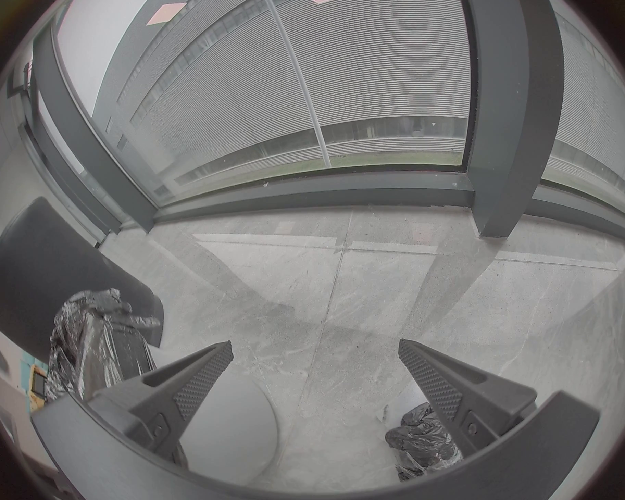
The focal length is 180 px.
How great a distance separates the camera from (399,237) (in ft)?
1.03

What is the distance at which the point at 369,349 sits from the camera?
8.65 inches

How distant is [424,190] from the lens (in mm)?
311

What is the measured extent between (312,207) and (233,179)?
1.071 ft

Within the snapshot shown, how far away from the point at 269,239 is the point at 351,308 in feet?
0.84

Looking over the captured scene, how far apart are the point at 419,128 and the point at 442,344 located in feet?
1.30

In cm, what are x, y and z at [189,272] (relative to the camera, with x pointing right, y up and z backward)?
(-36.3, -6.4, -45.8)

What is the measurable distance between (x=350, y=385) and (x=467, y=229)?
0.34 metres

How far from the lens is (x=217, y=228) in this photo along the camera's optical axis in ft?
1.77

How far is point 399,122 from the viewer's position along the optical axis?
300 millimetres

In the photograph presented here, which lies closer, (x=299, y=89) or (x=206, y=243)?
(x=299, y=89)

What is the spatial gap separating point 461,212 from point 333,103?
35.0 centimetres

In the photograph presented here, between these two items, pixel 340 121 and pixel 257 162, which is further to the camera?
pixel 257 162

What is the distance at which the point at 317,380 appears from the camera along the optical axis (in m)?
0.21

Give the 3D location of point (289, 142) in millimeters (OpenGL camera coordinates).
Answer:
(-58, 275, -413)

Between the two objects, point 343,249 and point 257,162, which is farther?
point 257,162

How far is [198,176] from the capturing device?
594mm

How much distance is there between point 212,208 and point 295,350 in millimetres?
558

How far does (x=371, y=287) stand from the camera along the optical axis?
0.904 feet

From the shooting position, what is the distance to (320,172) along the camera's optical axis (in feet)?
1.46

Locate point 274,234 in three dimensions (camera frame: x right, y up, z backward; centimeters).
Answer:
(-9.4, 3.9, -42.9)
